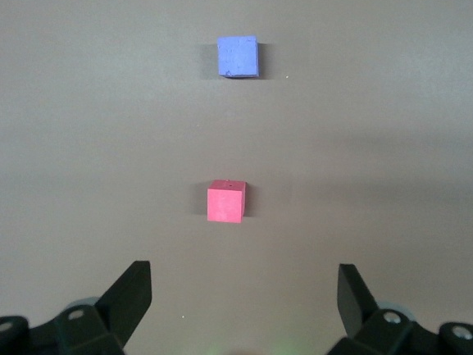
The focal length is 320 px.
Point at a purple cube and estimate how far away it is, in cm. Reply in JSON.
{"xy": [238, 56], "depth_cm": 50.5}
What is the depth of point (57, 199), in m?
0.623
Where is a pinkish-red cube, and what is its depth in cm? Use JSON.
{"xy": [225, 201], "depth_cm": 55.2}
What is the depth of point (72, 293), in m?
0.664
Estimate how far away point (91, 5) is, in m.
0.550
